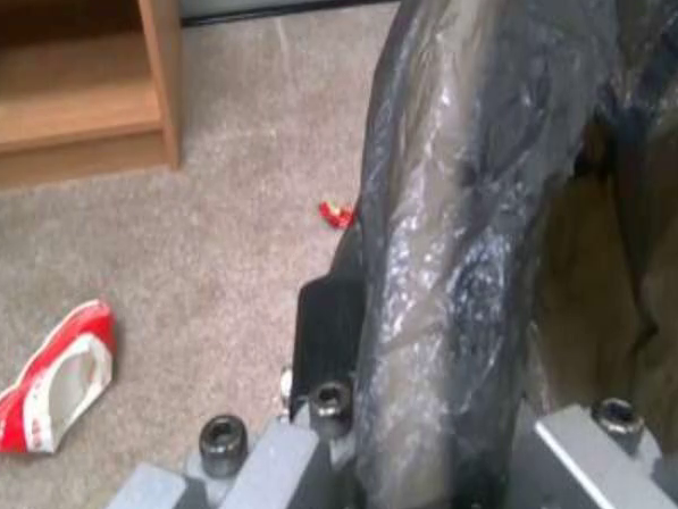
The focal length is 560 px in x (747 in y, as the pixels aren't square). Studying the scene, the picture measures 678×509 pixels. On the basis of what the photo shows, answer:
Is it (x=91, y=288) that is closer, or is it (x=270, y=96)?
(x=91, y=288)

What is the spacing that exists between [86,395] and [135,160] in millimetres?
314

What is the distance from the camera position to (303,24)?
1069 mm

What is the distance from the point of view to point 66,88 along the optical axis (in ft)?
2.75

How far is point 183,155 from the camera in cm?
84.3

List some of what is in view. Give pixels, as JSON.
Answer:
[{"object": "tiny red scrap", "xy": [337, 211]}]

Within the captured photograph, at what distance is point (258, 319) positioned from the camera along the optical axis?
66.9 centimetres

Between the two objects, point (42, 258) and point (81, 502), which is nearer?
point (81, 502)

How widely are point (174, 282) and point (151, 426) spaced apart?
6.31 inches

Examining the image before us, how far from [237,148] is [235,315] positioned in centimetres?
25.2

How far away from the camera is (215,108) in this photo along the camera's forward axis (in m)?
0.91

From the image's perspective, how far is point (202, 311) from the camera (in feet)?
2.23

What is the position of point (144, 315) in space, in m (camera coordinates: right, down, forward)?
(-0.238, 0.056, 0.680)

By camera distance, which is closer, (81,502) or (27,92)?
(81,502)

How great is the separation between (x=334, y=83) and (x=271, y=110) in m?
0.12

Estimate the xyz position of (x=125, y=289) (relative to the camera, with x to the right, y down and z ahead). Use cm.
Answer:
(-27.1, 3.3, 70.3)

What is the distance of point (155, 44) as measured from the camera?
2.372 ft

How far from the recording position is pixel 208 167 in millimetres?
827
